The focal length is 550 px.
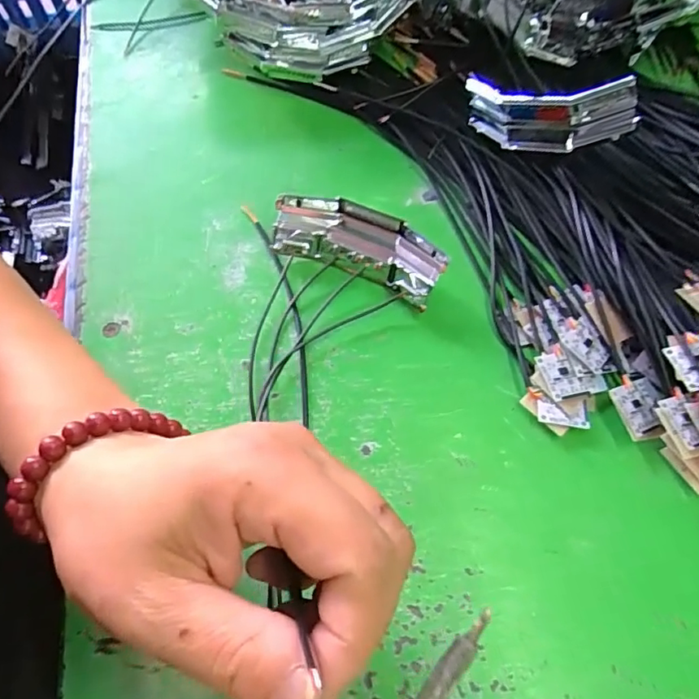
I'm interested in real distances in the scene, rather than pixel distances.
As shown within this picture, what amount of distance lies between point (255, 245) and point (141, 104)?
15.1 centimetres

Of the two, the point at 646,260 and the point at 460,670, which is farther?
the point at 646,260

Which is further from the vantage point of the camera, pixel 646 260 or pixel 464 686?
pixel 646 260

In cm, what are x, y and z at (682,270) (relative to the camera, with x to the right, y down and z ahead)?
(17.1, -4.1, 28.0)

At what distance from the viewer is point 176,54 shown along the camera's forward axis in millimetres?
398

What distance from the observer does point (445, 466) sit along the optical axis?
0.261m

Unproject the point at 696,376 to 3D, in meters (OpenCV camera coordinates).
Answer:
(0.163, 0.013, 0.257)

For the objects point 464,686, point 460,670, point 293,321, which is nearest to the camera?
point 460,670

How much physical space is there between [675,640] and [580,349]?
0.438ft

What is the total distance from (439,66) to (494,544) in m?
0.319

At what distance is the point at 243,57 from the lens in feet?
1.266

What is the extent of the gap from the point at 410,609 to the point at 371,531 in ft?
0.384

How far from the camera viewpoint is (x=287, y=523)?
135mm

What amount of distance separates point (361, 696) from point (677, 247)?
26.5 cm

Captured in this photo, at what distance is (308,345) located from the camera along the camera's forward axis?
0.289m

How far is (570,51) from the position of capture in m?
0.362

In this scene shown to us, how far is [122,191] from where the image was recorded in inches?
13.52

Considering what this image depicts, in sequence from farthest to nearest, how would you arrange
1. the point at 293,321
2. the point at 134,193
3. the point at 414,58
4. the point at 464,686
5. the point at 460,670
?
1. the point at 414,58
2. the point at 134,193
3. the point at 293,321
4. the point at 464,686
5. the point at 460,670

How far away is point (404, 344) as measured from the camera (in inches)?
11.45

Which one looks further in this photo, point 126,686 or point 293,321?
point 293,321

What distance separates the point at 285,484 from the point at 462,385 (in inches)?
6.32

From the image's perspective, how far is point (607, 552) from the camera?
244 mm

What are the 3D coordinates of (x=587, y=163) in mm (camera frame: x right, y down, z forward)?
(138, -108, 318)
